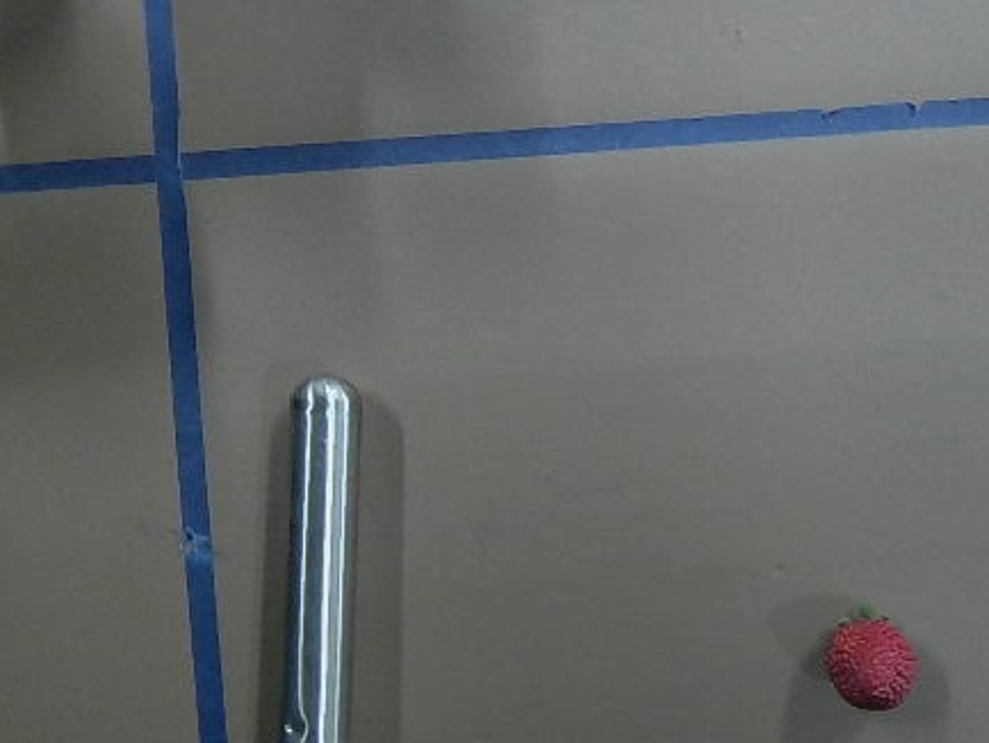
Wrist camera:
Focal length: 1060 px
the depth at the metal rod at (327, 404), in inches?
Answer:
14.1
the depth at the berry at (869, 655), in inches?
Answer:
13.9
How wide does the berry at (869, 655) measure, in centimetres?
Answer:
3.0
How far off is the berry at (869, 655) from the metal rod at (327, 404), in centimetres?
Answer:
20.0
